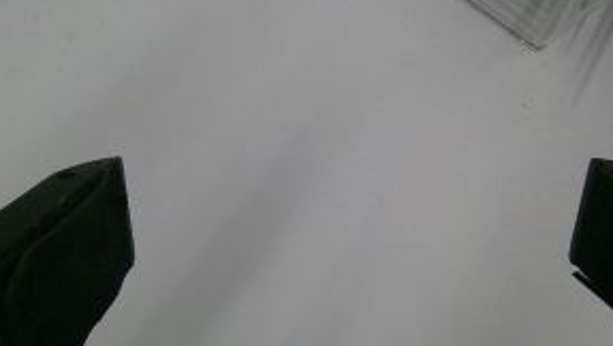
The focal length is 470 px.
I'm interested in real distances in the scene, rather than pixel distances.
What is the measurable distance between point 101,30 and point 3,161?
0.086 metres

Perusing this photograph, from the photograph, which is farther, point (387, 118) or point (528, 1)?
point (528, 1)

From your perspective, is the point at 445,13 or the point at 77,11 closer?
the point at 77,11

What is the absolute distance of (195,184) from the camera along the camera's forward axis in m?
0.243

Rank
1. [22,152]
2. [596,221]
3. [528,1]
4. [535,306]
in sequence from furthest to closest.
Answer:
[528,1]
[535,306]
[22,152]
[596,221]

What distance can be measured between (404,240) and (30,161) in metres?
0.196

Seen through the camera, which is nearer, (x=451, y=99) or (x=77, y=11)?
(x=77, y=11)

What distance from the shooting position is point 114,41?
10.17 inches

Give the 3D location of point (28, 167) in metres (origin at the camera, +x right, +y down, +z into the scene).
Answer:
(-0.136, -0.003, 0.231)

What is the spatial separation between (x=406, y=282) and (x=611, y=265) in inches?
6.80

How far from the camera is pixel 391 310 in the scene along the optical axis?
24.2 centimetres

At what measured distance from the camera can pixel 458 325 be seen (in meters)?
0.247

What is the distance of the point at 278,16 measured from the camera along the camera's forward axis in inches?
11.12

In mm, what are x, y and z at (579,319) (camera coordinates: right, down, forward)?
(158, 85, 261)

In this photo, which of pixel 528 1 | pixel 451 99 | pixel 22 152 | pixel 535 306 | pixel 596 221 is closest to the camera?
pixel 596 221

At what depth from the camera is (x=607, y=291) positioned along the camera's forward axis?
0.269ft

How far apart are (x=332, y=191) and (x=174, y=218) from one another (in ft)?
0.276

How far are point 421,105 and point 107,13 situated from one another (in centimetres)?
18.9

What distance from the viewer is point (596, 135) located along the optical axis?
11.90 inches

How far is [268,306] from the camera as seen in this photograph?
232 millimetres

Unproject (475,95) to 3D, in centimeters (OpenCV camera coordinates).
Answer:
(10.8, -5.0, 29.3)

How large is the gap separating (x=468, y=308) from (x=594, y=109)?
0.170 metres

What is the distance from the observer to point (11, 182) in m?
0.227
